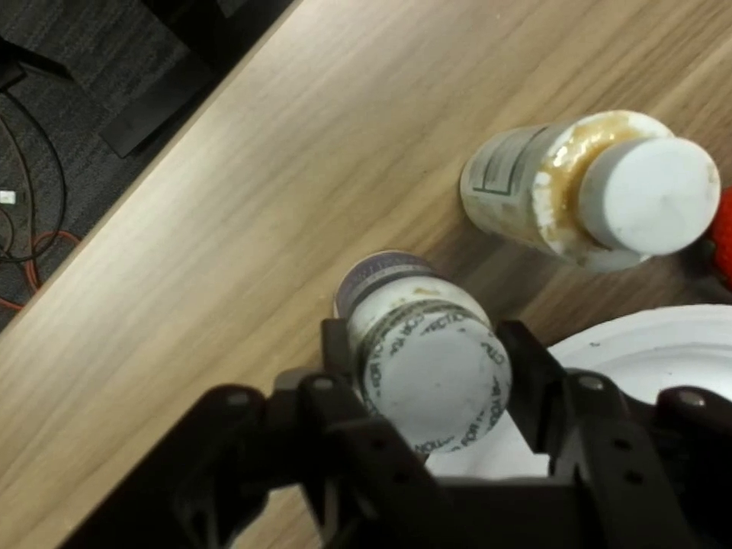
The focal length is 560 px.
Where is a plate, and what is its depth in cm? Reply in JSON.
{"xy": [727, 349], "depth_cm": 21.7}
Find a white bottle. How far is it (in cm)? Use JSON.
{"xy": [595, 187], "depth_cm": 12.8}
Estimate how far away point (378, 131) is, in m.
0.213
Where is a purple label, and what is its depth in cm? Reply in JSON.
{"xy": [385, 268], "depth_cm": 19.3}
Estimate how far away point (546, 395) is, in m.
0.132
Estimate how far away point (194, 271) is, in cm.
22.2
